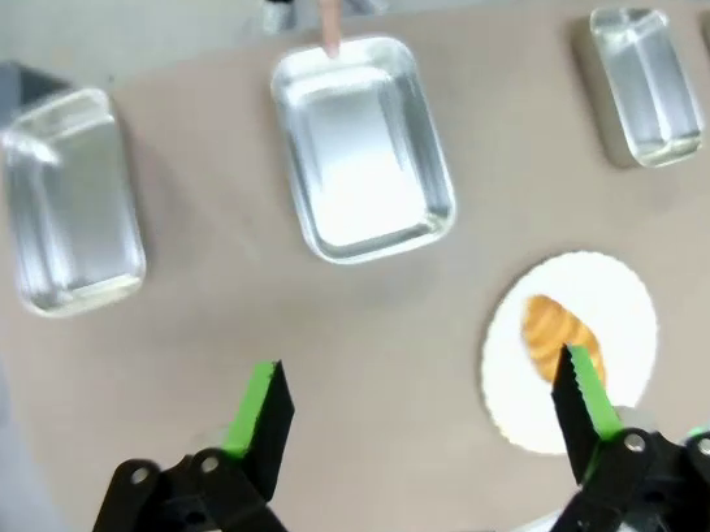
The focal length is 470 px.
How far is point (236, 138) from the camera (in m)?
0.418
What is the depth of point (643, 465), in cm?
8.5
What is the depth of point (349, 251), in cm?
43.8
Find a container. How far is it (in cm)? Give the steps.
Position in the image: (360, 150)
Edge pixels: (340, 50), (387, 255)
Apparent size = √((387 − 340)² + (255 − 50)²) = 210 px
Physical size ≈ 19.5 cm
Depth = focal length × physical size / apparent size = 470 × 19.5 / 210 = 43.6 cm
